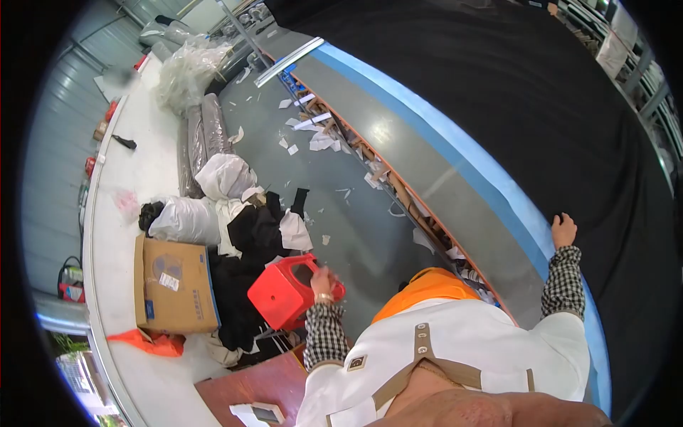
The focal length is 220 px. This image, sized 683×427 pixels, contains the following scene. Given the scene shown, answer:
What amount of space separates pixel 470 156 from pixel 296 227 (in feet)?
3.94

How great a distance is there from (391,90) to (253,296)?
3.806ft

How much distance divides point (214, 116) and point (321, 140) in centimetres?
142.0

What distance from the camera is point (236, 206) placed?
4.869 feet

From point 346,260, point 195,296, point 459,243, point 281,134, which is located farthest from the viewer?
point 281,134

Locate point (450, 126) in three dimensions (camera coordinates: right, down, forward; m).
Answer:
(0.300, -0.271, 0.625)

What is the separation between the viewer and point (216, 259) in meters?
1.30

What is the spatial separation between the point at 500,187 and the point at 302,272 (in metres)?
1.18

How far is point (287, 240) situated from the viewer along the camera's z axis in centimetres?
140.7

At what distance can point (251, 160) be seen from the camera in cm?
185.4

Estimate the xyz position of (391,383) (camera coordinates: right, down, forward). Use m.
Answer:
(0.035, 0.179, 0.173)

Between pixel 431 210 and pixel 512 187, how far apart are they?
26.8 centimetres

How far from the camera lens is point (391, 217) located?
1381 millimetres

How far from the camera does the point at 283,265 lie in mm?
1100

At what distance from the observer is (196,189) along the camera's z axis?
1712 millimetres

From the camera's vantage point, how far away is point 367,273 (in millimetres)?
1349

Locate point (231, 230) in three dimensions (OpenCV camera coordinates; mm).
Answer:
(-967, 155, 1482)

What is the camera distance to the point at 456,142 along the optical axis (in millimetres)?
602

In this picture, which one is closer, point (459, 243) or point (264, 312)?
point (459, 243)

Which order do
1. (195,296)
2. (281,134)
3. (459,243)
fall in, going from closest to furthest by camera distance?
1. (459,243)
2. (195,296)
3. (281,134)

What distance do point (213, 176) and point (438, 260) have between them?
1748mm

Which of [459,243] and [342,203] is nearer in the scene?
[459,243]

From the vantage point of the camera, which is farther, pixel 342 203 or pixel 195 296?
pixel 342 203
